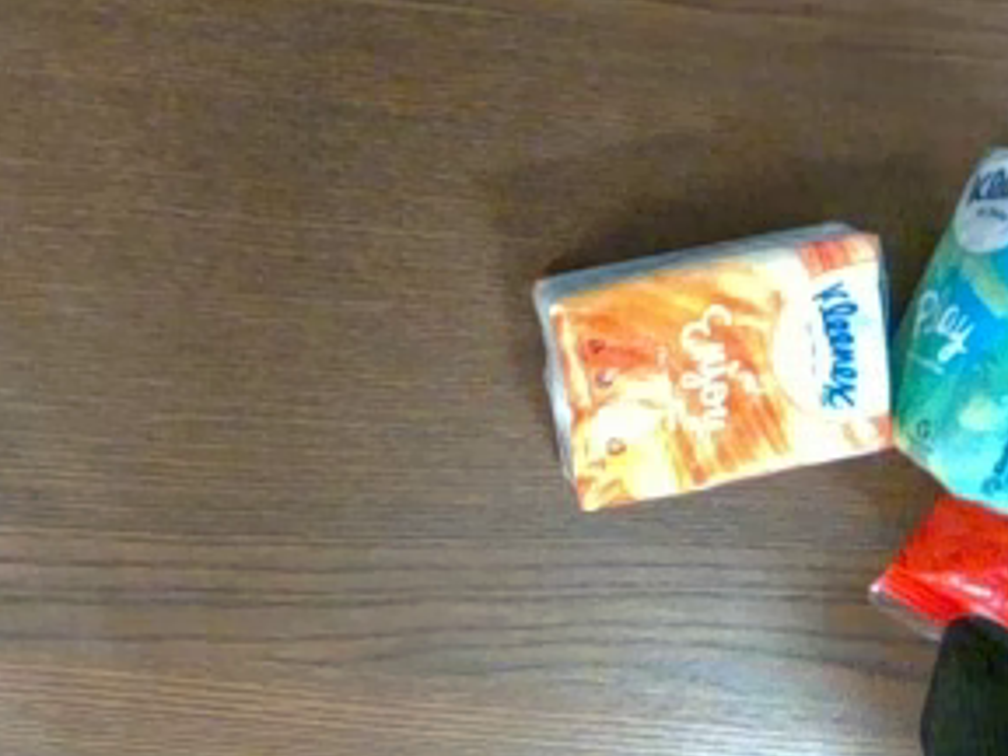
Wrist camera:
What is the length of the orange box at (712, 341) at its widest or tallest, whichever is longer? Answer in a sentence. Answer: The true length of the orange box at (712, 341), not its pixel size, is 7.7 centimetres.
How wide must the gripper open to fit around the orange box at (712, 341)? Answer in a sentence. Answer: Width-wise, the orange box at (712, 341) comes in at 5.5 centimetres.
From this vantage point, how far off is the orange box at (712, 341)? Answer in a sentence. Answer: The estimated depth of the orange box at (712, 341) from the camera is 25.6 centimetres.
